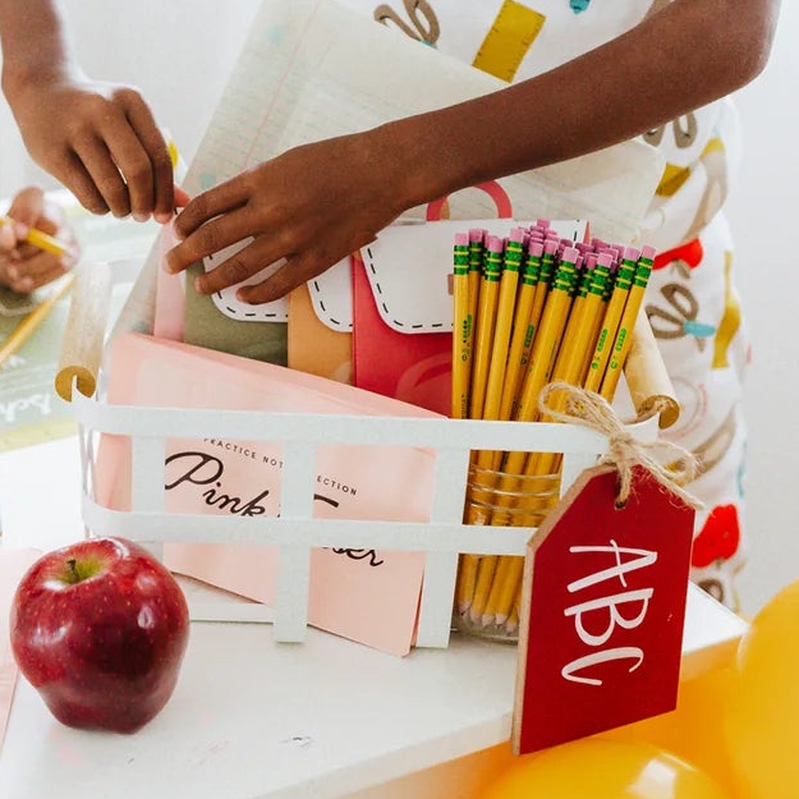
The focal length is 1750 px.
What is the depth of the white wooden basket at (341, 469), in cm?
81.6
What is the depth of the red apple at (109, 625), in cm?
77.8
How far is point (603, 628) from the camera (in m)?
0.791
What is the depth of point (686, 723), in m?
0.864
